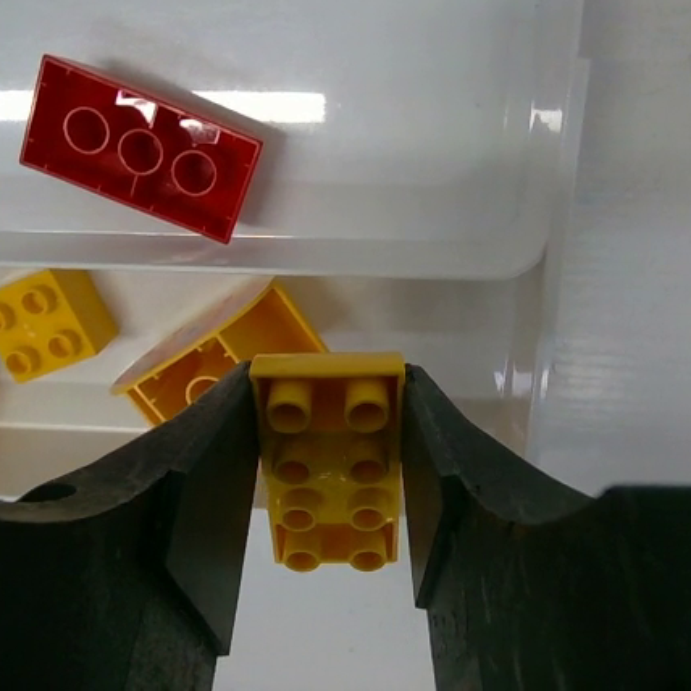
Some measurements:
Input: Would a small rightward step of the gripper, as seen by the wrist camera, shrink its side-to-side gap to the yellow brick located at (47, 320)?
Output: no
Input: Judging sizes from this photo as if everything were the same distance away, would you underestimate or overestimate the size of the yellow lego located at (328, 407) relative to the yellow brick located at (47, 320)?
Output: overestimate
Input: Should an alarm that triggers when the yellow brick located at (47, 320) is right of the gripper in the camera view stay silent?
Output: yes
Input: Would the lens need a shorter focus distance for the yellow brick located at (47, 320) than for the yellow lego located at (328, 407)?
Output: no
